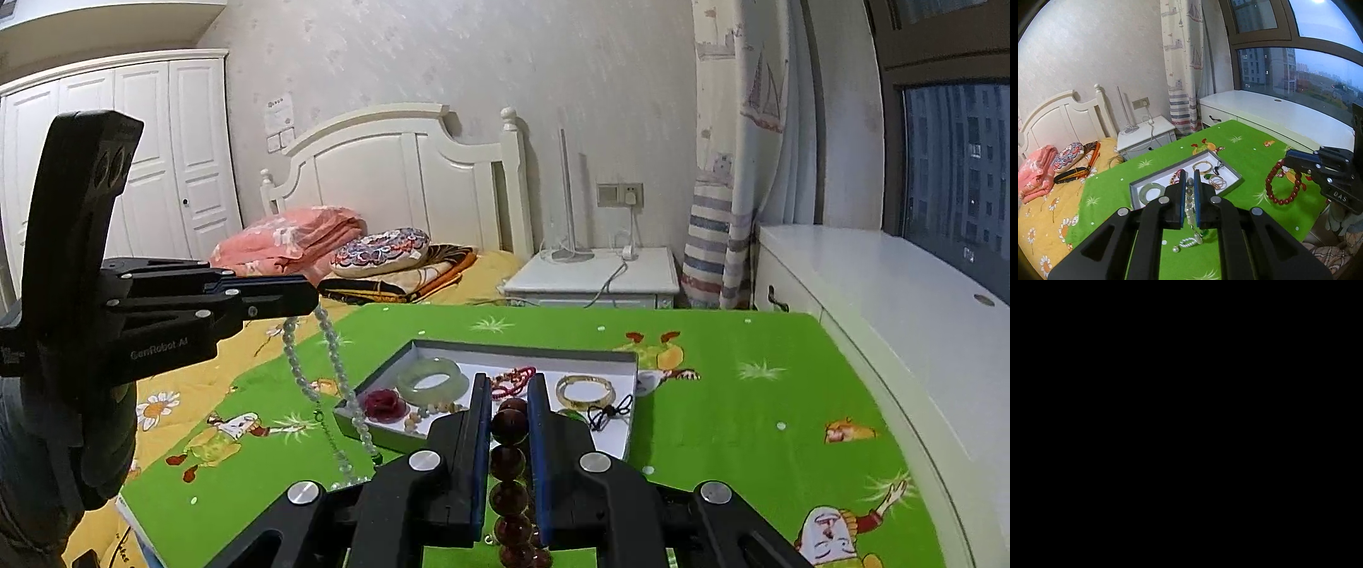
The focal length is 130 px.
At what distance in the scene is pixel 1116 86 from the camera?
1080 mm

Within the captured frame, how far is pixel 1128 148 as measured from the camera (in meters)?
0.985

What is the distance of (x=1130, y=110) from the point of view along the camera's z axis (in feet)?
4.092

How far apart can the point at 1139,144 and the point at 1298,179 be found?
1038 mm

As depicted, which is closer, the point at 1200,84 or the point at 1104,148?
the point at 1200,84

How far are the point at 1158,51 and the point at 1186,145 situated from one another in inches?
44.70

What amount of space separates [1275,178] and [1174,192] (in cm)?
35.3

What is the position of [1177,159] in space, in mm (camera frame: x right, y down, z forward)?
(-46, 66, 488)

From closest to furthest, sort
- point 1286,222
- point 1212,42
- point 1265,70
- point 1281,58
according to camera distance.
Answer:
point 1286,222, point 1281,58, point 1265,70, point 1212,42

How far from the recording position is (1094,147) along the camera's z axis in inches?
38.80

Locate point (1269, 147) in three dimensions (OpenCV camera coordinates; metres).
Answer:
(0.303, 0.022, 0.446)

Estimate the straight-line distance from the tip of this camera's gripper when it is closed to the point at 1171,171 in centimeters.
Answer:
30.2

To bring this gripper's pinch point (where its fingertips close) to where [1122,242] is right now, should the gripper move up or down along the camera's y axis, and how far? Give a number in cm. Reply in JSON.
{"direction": "down", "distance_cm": 2.2}

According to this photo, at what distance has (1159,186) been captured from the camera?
36.3 cm

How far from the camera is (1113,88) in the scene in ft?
3.525

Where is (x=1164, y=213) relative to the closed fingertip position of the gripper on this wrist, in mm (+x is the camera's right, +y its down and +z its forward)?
(-16, 11, -55)

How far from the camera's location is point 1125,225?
0.062 m

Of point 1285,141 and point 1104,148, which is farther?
point 1104,148

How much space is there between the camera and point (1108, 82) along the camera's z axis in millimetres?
1025

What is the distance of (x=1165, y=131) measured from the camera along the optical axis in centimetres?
108.6

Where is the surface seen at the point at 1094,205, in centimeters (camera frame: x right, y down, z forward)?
(-32.2, 21.8, 32.4)

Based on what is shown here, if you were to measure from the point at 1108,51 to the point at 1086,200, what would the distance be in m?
1.289

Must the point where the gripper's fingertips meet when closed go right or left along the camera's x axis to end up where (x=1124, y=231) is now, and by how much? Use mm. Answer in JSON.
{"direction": "left", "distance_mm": 39}

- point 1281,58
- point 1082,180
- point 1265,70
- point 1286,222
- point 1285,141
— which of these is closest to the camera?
point 1286,222

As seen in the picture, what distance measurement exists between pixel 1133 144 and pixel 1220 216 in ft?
3.389

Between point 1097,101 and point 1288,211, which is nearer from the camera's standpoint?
point 1288,211

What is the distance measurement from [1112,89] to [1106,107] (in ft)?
0.602
